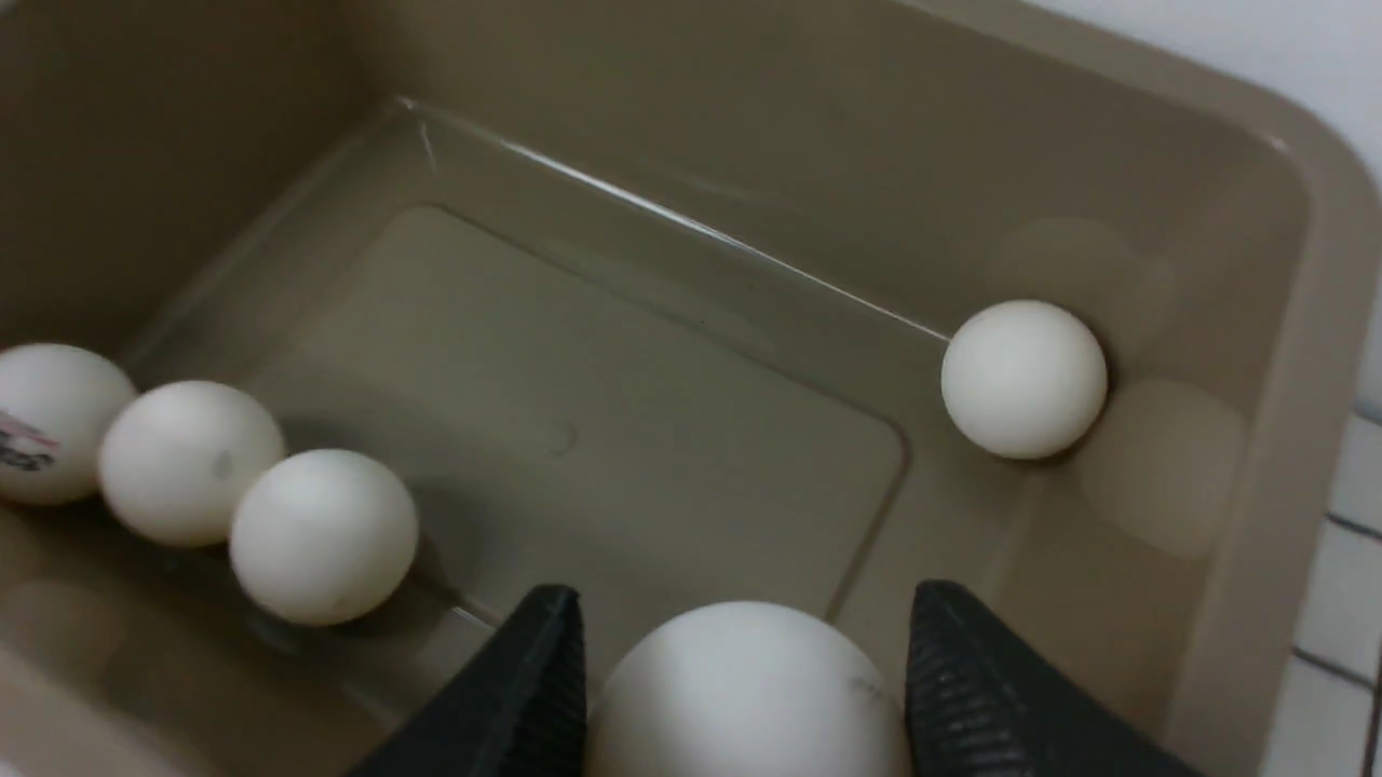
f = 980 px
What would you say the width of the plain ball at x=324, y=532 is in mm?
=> The plain ball at x=324, y=532 has a width of 39 millimetres.
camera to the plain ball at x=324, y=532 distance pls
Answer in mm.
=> The distance between the camera and the plain ball at x=324, y=532 comes out to 220 millimetres.
